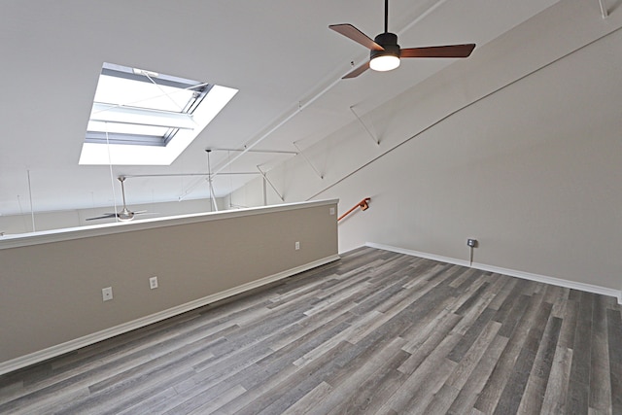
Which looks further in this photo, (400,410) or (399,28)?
(399,28)

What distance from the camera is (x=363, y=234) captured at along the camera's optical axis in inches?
222

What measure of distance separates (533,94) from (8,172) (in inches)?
286

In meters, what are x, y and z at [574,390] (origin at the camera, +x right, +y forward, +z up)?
(1.75, 1.85, -1.21)

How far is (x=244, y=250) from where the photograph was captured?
11.3 ft

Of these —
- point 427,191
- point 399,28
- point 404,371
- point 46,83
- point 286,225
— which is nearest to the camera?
point 404,371

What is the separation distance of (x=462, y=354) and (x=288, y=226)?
246 cm

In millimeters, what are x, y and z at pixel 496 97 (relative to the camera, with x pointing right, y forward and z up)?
(2558, 3840, 1518)

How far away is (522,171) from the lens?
3.70 metres

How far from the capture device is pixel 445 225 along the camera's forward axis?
14.6 feet

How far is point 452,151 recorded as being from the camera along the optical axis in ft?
14.1

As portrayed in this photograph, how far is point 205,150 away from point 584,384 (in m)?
5.60

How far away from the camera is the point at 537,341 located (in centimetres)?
237

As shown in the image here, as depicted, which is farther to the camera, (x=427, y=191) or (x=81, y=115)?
(x=427, y=191)

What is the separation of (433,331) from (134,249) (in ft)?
9.50

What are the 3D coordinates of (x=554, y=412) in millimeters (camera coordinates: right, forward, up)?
(1472, 1681, -1240)

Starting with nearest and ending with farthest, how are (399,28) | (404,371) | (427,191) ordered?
(404,371) < (399,28) < (427,191)

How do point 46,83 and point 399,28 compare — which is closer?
point 46,83

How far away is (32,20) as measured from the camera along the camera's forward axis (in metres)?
2.04

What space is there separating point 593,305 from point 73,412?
4.67 metres

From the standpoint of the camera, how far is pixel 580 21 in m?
3.18

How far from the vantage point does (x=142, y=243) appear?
2.68m

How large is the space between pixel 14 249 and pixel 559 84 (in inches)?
225
